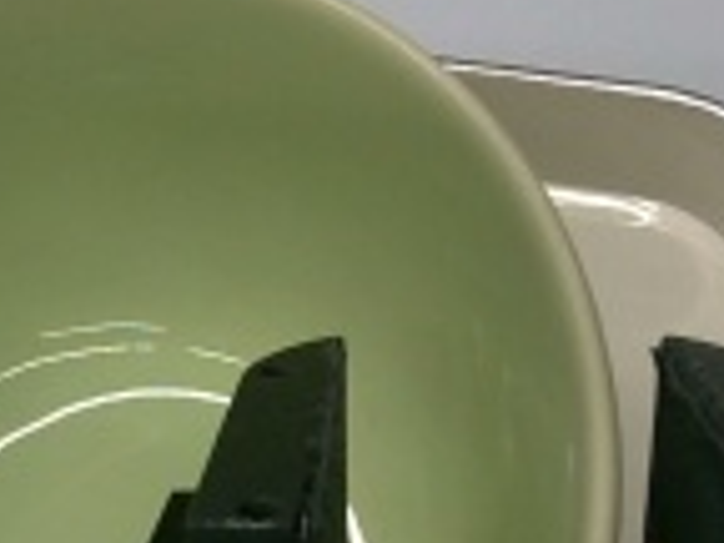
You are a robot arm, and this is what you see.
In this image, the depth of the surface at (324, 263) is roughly 132 mm.
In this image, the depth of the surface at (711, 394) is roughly 85 mm.
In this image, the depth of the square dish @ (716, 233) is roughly 167 mm.
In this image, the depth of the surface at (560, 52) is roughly 194 mm.
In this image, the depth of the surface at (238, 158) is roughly 133 mm.
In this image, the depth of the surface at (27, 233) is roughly 143 mm.
